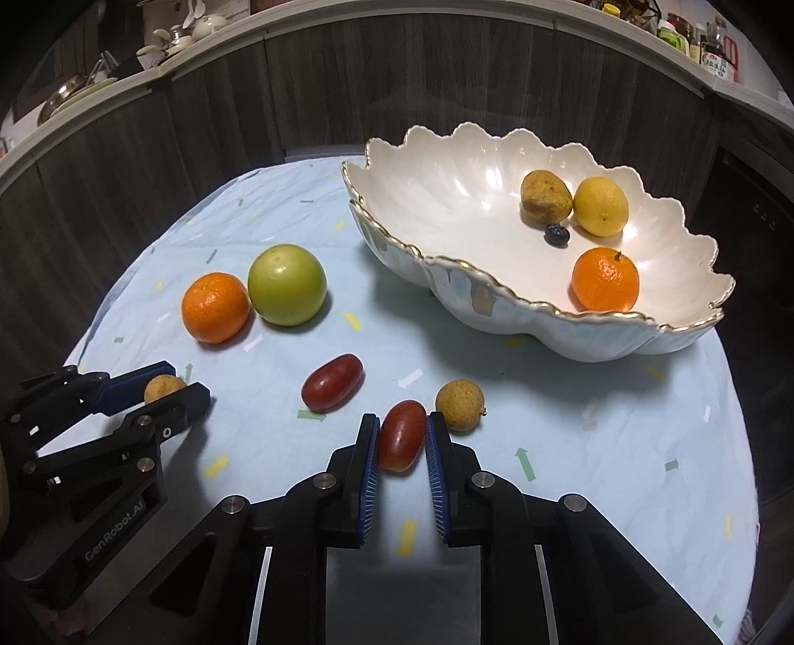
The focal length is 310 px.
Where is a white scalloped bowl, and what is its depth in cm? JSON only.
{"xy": [434, 205], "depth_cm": 24.0}
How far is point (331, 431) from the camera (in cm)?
13.4
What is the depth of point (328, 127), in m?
0.539
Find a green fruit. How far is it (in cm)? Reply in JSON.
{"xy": [288, 288], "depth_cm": 15.2}
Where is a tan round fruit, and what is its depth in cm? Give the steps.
Position in the image: (461, 402)
Edge pixels: (447, 383), (475, 425)
Apparent span = √((475 − 447)² + (425 − 383)²) = 50 px
True span ≈ 2.2 cm
Depth = focal length × true span ÷ apparent span = 310 × 2.2 ÷ 50 = 13.6 cm
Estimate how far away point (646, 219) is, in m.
0.194
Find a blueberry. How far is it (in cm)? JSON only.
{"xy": [558, 236], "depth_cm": 20.5}
